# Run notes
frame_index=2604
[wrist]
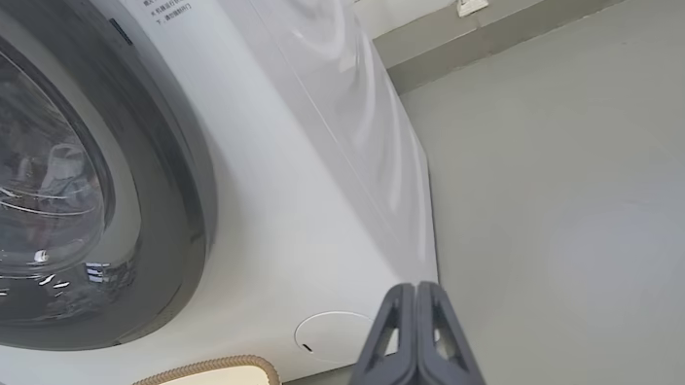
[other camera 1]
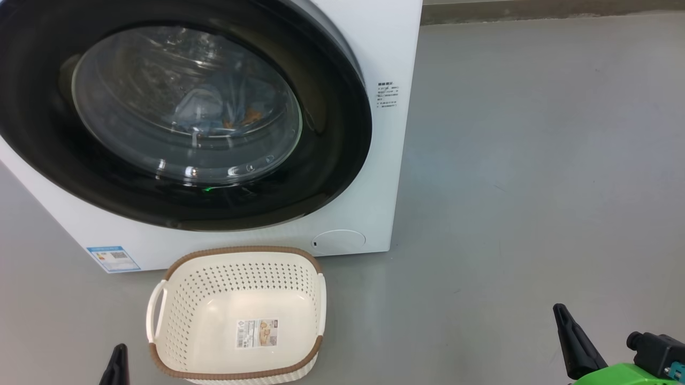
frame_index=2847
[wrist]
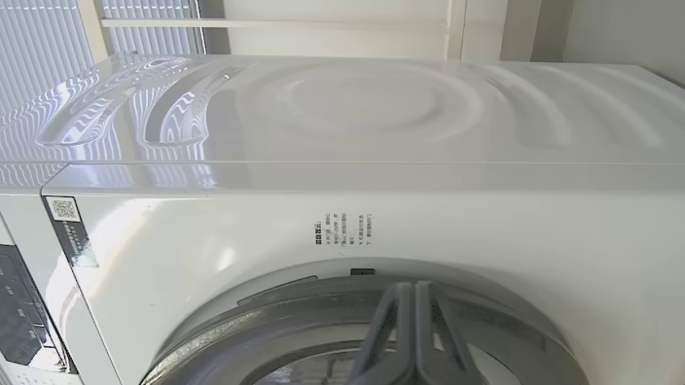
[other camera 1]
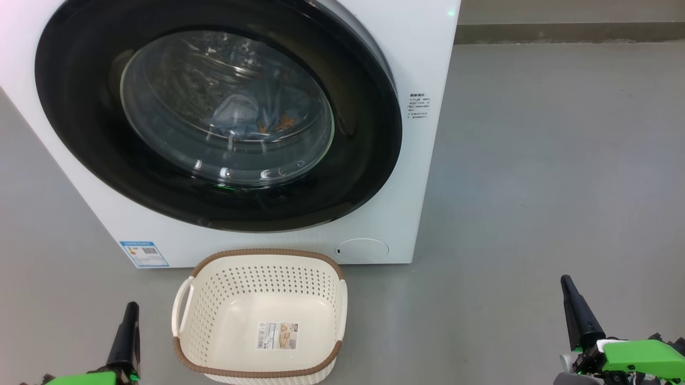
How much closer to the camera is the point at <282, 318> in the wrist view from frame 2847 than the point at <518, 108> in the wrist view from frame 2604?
438 mm
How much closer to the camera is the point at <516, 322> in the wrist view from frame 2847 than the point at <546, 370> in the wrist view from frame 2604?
92 mm
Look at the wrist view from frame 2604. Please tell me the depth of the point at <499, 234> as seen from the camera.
609 mm
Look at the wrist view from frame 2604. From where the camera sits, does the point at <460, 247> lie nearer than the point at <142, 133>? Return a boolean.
false
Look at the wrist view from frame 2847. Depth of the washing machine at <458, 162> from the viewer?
376 mm
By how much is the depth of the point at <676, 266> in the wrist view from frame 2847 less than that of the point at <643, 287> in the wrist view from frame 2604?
85 mm
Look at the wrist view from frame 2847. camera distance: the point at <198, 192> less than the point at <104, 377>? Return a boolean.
true
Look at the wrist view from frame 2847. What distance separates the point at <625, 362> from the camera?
417 mm
